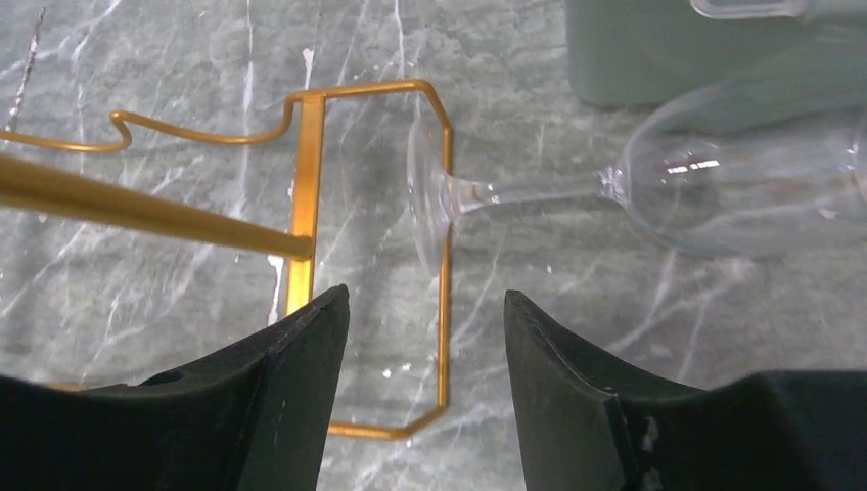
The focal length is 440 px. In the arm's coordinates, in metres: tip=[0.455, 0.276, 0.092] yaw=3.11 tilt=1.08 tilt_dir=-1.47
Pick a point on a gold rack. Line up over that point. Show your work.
Gold rack: at (46, 189)
Where the gripper would land: (467, 310)
Offset right in the image ≈ -0.060 m
Offset up in the image ≈ 0.017 m
Image right, in the arm's axes = (cos(yaw), sin(yaw)) = (cos(3.11), sin(3.11)) = (-1.000, 0.032)
Image up, in the arm's axes = (-sin(yaw), cos(yaw)) = (-0.032, -1.000)
Move = offset right · image right + offset up · image up = -0.060 · (-1.000, 0.032) + 0.017 · (-0.032, -1.000) = (0.059, -0.019) m
New position = tip + move = (0.455, 0.276) + (0.059, -0.019) = (0.514, 0.257) m
Distance to move = √(0.059² + (-0.019)²) = 0.062 m
Lined up to begin with (within 0.02 m)? 0.062 ≥ 0.02, so no
